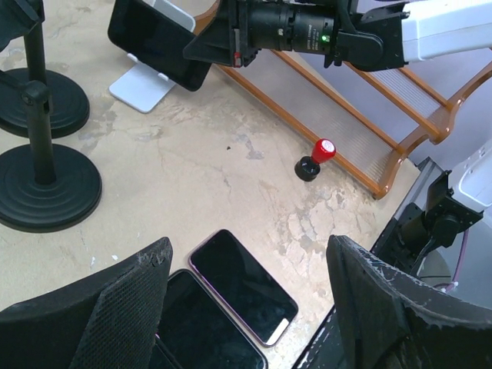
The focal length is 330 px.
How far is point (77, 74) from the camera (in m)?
0.48
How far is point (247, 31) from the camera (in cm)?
40.5
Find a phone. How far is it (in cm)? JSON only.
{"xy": [255, 297], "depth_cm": 40.6}
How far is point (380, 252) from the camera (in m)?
0.55
